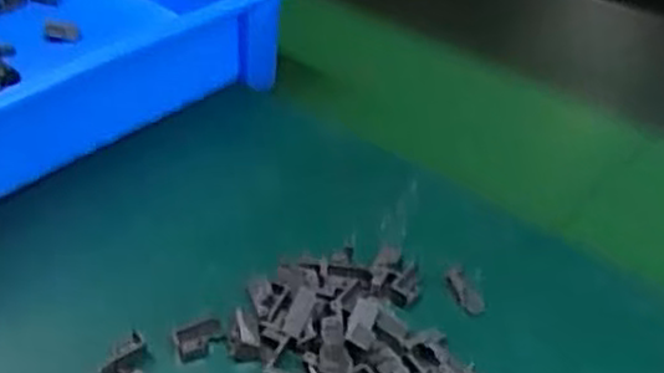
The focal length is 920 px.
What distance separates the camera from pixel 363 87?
0.588 metres

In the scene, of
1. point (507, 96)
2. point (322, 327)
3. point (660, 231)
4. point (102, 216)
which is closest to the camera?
point (322, 327)

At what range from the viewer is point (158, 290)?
0.419 m

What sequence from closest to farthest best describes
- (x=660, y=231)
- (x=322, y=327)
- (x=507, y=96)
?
(x=322, y=327), (x=660, y=231), (x=507, y=96)

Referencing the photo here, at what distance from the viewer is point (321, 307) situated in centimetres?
40.3

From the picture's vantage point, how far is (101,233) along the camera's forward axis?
1.472 feet

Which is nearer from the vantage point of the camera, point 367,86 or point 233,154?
point 233,154

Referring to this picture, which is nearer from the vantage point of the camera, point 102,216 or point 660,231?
point 102,216

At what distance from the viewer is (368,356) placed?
38.1cm

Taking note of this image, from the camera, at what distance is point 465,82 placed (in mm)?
590

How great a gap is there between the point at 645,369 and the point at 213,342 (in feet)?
0.606

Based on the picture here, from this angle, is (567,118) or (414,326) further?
(567,118)

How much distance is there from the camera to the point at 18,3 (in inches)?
24.14

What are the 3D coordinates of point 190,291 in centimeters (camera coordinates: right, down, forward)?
(-6.4, 4.8, 41.9)

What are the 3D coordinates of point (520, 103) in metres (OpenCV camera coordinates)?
(0.117, -0.051, 0.578)

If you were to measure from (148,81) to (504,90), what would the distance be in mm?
228

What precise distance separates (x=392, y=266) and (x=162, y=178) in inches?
5.22

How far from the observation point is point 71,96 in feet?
1.479

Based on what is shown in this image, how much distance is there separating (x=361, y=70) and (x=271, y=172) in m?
0.144

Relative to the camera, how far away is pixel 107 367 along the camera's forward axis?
0.383 m

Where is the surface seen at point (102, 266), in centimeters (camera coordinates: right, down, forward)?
(-10.8, 3.8, 43.3)

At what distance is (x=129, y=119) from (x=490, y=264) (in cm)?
20.3
